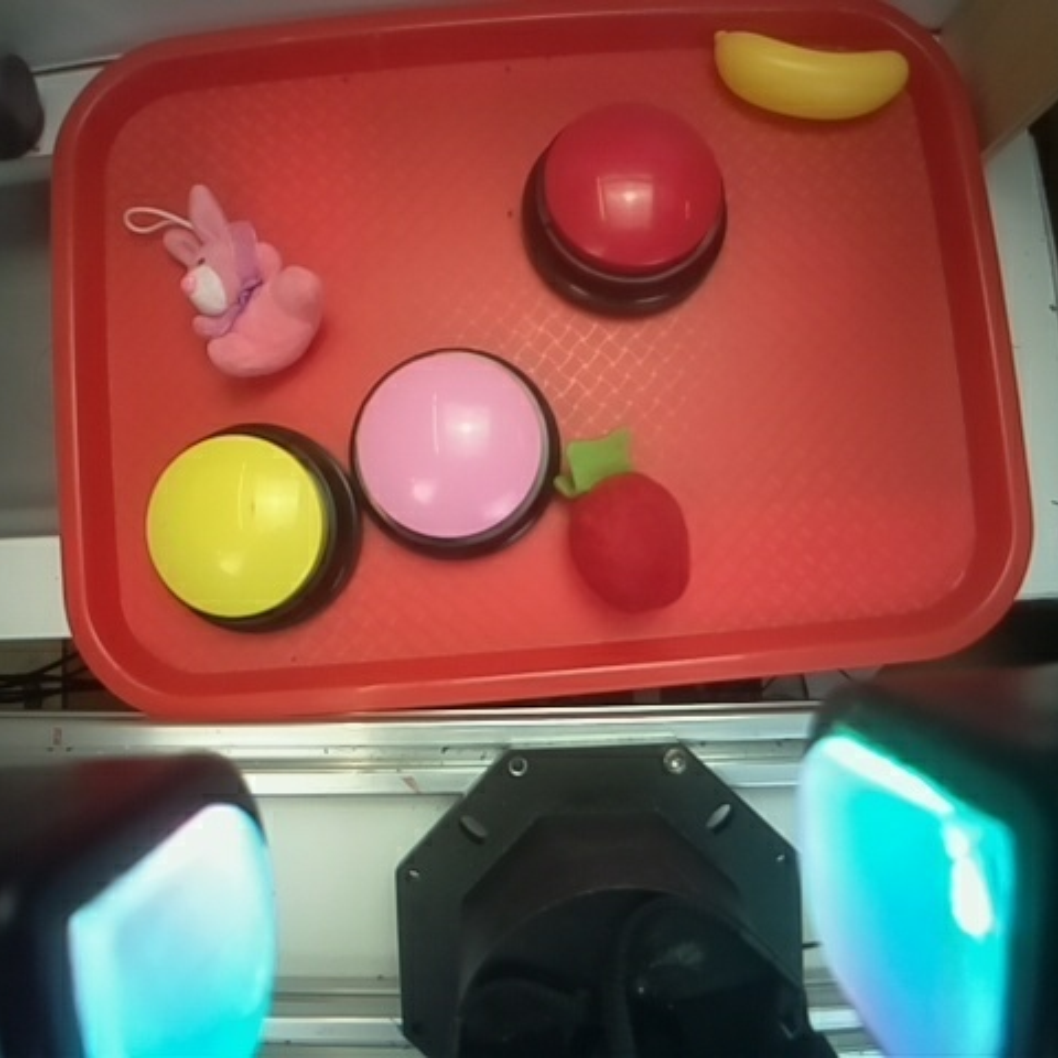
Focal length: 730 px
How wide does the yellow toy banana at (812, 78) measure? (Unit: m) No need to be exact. Approximately 0.03 m.
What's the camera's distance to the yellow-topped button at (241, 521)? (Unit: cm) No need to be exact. Approximately 28 cm.
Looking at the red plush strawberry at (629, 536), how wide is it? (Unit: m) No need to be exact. Approximately 0.05 m.
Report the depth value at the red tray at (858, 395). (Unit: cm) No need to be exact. Approximately 32 cm.
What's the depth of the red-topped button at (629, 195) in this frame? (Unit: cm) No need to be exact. Approximately 29 cm.
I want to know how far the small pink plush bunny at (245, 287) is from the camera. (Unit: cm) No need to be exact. Approximately 29 cm.
